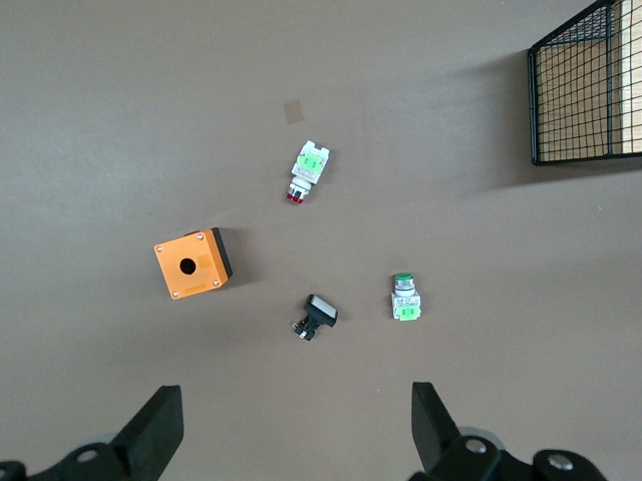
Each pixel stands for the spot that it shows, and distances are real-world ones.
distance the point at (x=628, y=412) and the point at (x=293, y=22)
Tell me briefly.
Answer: approx 75.9 cm
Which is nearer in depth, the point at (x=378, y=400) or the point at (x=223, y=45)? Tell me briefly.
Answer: That's the point at (x=223, y=45).
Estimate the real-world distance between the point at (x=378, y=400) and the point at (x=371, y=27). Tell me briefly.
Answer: Estimated: 53.8 cm.
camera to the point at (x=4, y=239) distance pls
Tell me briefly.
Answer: It's roughly 56.8 cm from the lens.
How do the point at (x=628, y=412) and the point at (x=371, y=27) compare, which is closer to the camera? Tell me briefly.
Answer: I'd say the point at (x=371, y=27).
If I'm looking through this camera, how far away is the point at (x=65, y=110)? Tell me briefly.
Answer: Depth: 53.6 cm.
